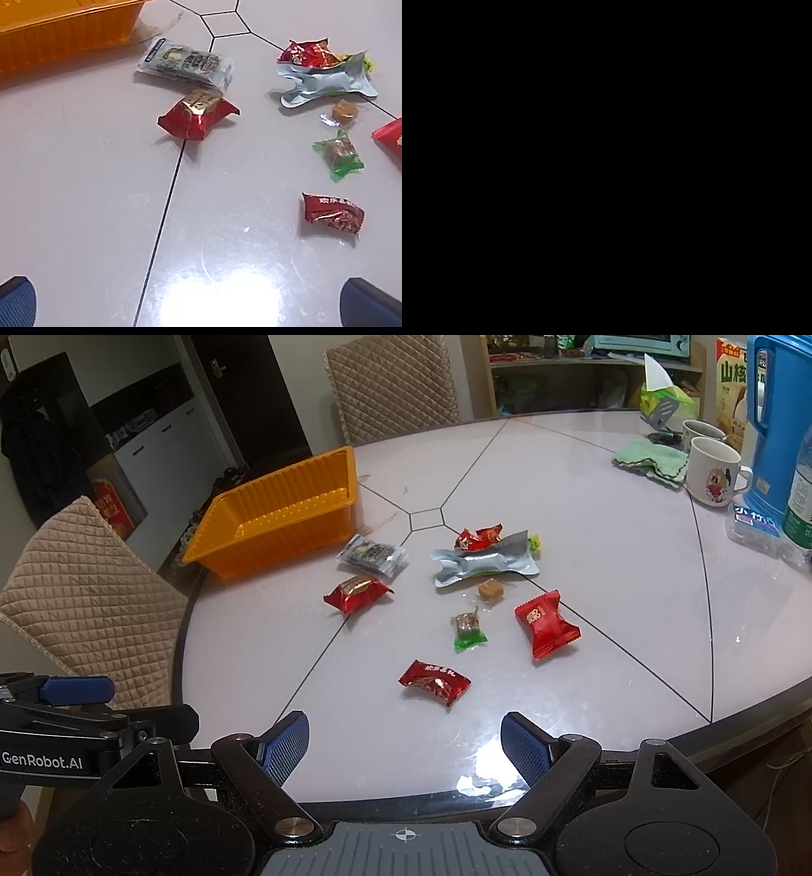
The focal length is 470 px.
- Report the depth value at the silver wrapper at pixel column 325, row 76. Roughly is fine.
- 17 inches.
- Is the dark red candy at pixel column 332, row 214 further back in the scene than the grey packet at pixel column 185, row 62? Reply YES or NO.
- NO
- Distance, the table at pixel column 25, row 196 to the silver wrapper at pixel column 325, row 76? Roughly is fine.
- I'd say 12 inches.
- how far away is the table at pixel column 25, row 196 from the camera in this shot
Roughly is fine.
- Approximately 14 inches.
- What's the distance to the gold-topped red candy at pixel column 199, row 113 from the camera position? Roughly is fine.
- Close to 15 inches.
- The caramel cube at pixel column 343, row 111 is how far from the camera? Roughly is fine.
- Approximately 17 inches.
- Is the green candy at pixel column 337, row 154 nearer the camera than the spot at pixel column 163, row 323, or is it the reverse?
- Looks like the spot at pixel column 163, row 323.
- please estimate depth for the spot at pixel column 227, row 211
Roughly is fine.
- It's about 14 inches away.
